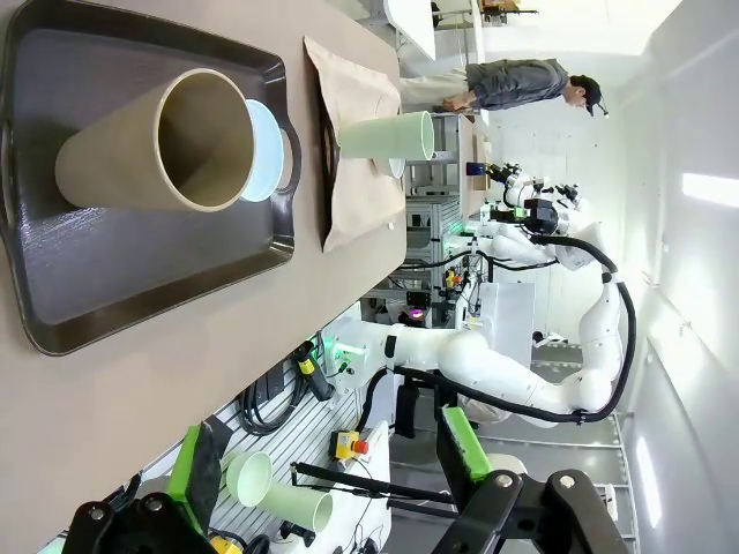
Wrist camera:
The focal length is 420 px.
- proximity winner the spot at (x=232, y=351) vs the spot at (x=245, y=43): spot at (x=245, y=43)
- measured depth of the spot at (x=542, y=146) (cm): 447
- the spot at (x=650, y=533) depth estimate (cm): 229
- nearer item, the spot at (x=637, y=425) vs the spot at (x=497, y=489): spot at (x=497, y=489)
